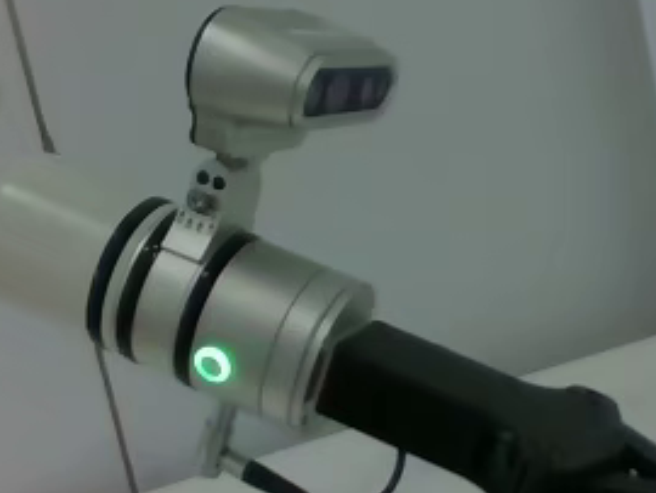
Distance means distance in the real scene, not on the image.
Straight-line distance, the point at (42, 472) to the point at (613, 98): 41.2 cm.
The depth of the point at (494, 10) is 87.8 cm.
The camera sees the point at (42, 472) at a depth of 81.8 cm.
